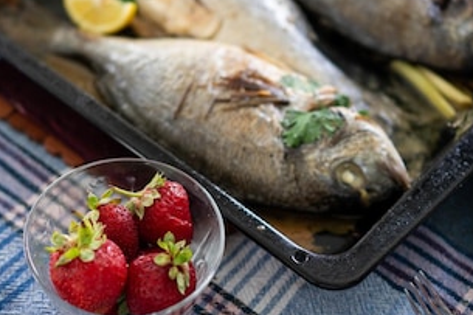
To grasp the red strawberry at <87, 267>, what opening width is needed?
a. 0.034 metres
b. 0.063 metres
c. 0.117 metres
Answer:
a.
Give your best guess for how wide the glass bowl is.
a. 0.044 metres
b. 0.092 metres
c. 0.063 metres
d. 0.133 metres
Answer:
b.
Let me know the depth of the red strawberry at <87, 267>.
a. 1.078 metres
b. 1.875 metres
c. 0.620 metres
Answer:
c.
